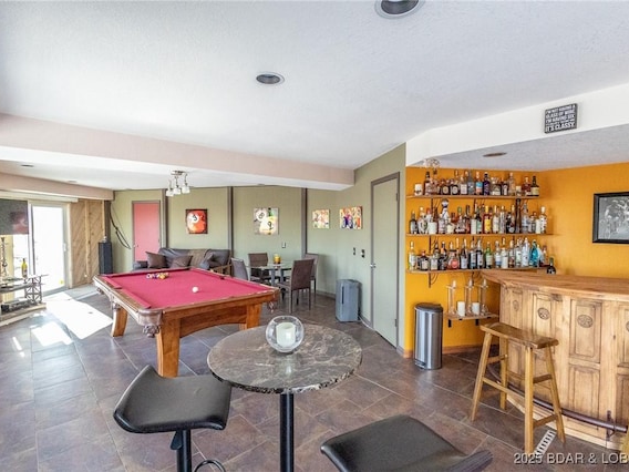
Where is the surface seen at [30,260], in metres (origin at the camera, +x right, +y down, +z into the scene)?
(-5.95, 0.52, 7.00)

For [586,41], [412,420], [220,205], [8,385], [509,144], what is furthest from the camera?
[220,205]

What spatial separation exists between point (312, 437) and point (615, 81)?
3147 millimetres

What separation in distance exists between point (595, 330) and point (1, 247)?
8624mm

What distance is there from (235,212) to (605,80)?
6980 millimetres

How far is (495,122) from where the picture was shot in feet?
9.10

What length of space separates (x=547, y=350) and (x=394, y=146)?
261 centimetres

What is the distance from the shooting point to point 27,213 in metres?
5.92

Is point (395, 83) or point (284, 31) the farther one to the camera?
point (395, 83)

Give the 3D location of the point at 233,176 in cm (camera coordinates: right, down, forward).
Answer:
(-119, -87, 484)

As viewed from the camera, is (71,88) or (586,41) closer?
(586,41)

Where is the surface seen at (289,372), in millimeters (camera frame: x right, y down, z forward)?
(-104, 574, 1390)

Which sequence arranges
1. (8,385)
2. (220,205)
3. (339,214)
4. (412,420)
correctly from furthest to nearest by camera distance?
(220,205)
(339,214)
(8,385)
(412,420)

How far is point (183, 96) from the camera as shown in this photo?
2461 millimetres

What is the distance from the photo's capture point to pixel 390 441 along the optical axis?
4.18ft

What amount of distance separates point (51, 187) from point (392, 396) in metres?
7.41

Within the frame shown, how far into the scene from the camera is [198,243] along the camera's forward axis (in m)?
8.30

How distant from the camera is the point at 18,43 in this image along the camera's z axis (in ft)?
5.72

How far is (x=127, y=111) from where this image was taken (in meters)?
2.78

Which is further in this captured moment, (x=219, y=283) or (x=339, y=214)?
(x=339, y=214)

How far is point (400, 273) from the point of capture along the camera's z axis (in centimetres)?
393

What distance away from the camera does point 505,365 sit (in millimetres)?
2765

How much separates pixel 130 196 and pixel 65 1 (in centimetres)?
831
